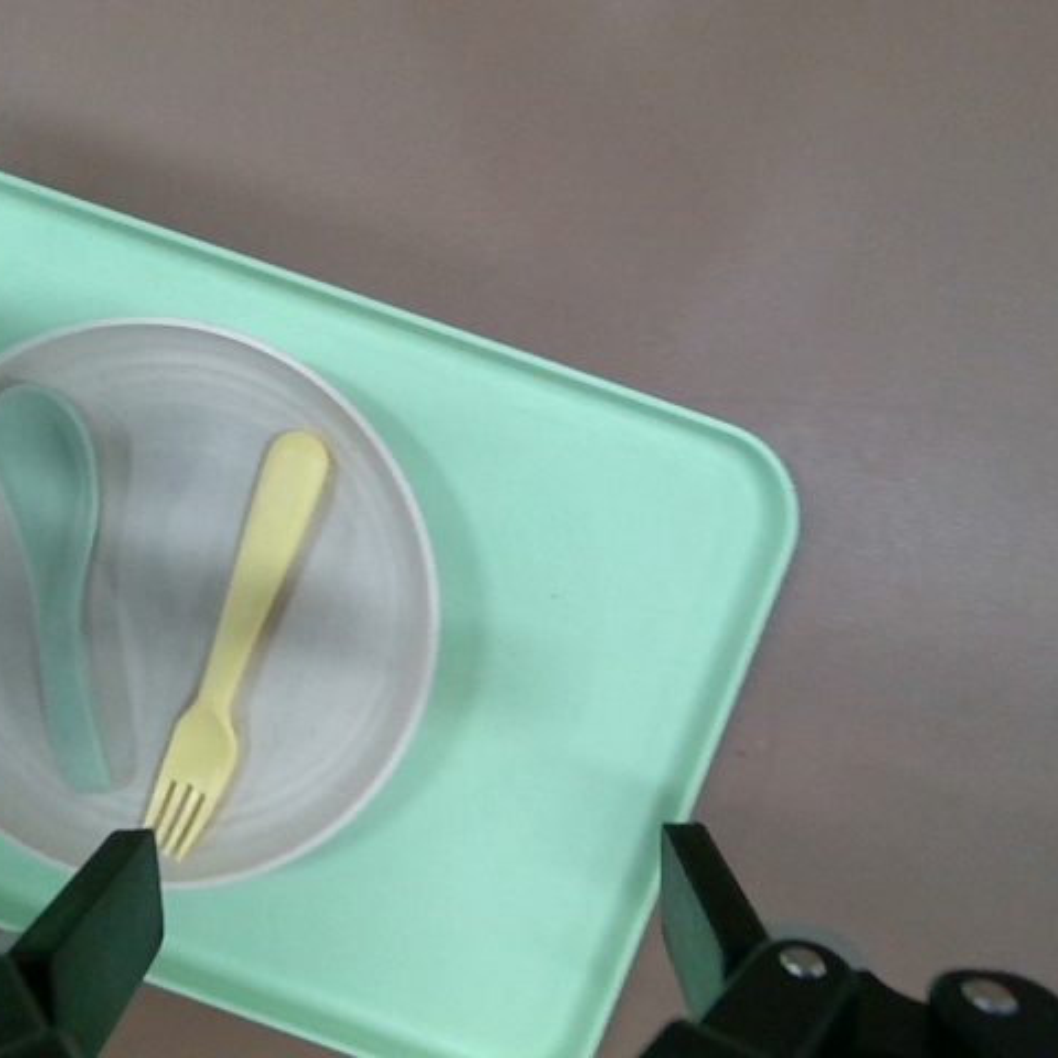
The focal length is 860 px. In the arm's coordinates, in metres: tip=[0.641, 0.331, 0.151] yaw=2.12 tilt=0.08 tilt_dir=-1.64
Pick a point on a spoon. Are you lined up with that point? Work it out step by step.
Spoon: pixel (34, 430)
Spot straight below the gripper: (462, 668)
Error right in the picture ≈ -0.144 m
Error up in the picture ≈ 0.087 m
Picture right, in the arm's axes = (cos(yaw), sin(yaw)) = (cos(2.12), sin(2.12)) = (-0.522, 0.853)
Picture up, in the arm's axes = (-sin(yaw), cos(yaw)) = (-0.853, -0.522)
Move = error right * picture right + error up * picture up = -0.144 * (-0.522, 0.853) + 0.087 * (-0.853, -0.522) = (0.001, -0.168) m
Target = tip + move = (0.641, 0.331) + (0.001, -0.168) = (0.642, 0.163) m
Length of the move = sqrt(0.001^2 + (-0.168)^2) = 0.168 m
Lined up (within 0.02 m)? 0.168 >= 0.02, so no
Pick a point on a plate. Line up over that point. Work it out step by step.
Plate: pixel (181, 397)
Spot straight below the gripper: (462, 668)
Error right in the picture ≈ -0.097 m
Error up in the picture ≈ 0.099 m
Picture right, in the arm's axes = (cos(yaw), sin(yaw)) = (cos(2.12), sin(2.12)) = (-0.522, 0.853)
Picture up, in the arm's axes = (-sin(yaw), cos(yaw)) = (-0.853, -0.522)
Move = error right * picture right + error up * picture up = -0.097 * (-0.522, 0.853) + 0.099 * (-0.853, -0.522) = (-0.034, -0.134) m
Target = tip + move = (0.641, 0.331) + (-0.034, -0.134) = (0.607, 0.197) m
Length of the move = sqrt((-0.034)^2 + (-0.134)^2) = 0.138 m
Lined up before the move (within 0.02 m)? 0.138 >= 0.02, so no
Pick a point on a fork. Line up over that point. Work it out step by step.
Fork: pixel (201, 759)
Spot straight below the gripper: (462, 668)
Error right in the picture ≈ -0.094 m
Error up in the picture ≈ -0.031 m
Picture right, in the arm's axes = (cos(yaw), sin(yaw)) = (cos(2.12), sin(2.12)) = (-0.522, 0.853)
Picture up, in the arm's axes = (-sin(yaw), cos(yaw)) = (-0.853, -0.522)
Move = error right * picture right + error up * picture up = -0.094 * (-0.522, 0.853) + (-0.031) * (-0.853, -0.522) = (0.076, -0.064) m
Target = tip + move = (0.641, 0.331) + (0.076, -0.064) = (0.717, 0.267) m
Length of the move = sqrt(0.076^2 + (-0.064)^2) = 0.099 m
Lined up before the move (within 0.02 m)? 0.099 >= 0.02, so no
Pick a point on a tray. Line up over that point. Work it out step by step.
Tray: pixel (611, 530)
Spot straight below the gripper: (462, 668)
Error right in the picture ≈ 0.054 m
Error up in the picture ≈ 0.050 m
Picture right, in the arm's axes = (cos(yaw), sin(yaw)) = (cos(2.12), sin(2.12)) = (-0.522, 0.853)
Picture up, in the arm's axes = (-sin(yaw), cos(yaw)) = (-0.853, -0.522)
Move = error right * picture right + error up * picture up = 0.054 * (-0.522, 0.853) + 0.050 * (-0.853, -0.522) = (-0.071, 0.020) m
Target = tip + move = (0.641, 0.331) + (-0.071, 0.020) = (0.570, 0.351) m
Length of the move = sqrt((-0.071)^2 + 0.020^2) = 0.074 m
Lined up before the move (within 0.02 m)? 0.074 >= 0.02, so no
